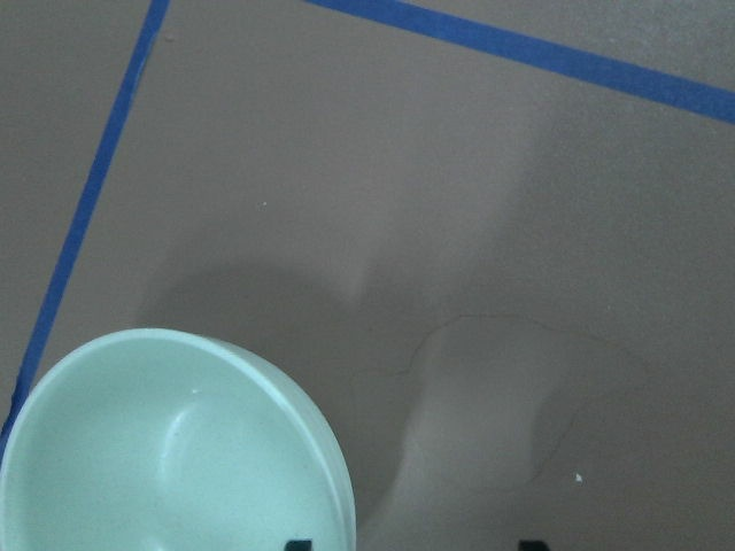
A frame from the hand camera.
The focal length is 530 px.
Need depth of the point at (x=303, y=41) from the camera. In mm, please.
That's 223 millimetres.
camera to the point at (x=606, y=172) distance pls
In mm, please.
About 191 millimetres from the camera.
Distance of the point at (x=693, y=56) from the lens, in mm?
The camera is 183 millimetres from the point at (x=693, y=56).
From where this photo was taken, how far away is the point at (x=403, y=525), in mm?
210 millimetres or so.
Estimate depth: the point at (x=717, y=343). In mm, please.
I'd say 180 millimetres.
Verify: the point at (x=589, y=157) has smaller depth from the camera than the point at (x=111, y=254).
yes
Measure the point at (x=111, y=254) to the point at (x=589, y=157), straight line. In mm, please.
About 212 millimetres, straight-line.
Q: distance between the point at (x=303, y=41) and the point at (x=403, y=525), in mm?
I get 202 millimetres.
